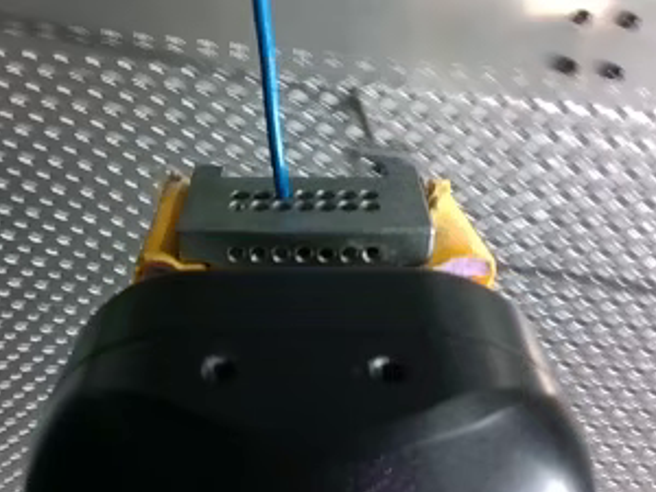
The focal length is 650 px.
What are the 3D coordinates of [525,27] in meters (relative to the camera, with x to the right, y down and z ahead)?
(0.121, -0.134, 0.416)

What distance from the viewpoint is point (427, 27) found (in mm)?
412

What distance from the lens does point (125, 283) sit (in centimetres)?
48.8

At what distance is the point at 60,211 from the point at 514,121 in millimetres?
320

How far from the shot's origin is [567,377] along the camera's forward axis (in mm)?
547

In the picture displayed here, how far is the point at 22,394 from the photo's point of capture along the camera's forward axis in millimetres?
534

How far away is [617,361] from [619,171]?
0.165 m

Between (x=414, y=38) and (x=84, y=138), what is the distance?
0.741 ft

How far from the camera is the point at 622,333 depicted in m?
0.528

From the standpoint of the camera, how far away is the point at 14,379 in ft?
1.728

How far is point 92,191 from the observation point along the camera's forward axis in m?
0.453

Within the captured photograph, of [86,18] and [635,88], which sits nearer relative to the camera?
[86,18]

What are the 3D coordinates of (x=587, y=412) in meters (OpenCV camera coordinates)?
(0.216, 0.139, 0.564)

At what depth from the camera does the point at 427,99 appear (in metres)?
0.434

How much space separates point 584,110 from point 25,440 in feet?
1.697

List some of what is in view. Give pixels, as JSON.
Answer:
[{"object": "blue cable", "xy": [267, 86]}, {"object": "connector", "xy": [302, 217]}]

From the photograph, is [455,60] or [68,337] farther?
[68,337]

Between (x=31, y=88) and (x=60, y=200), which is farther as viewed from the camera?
(x=60, y=200)
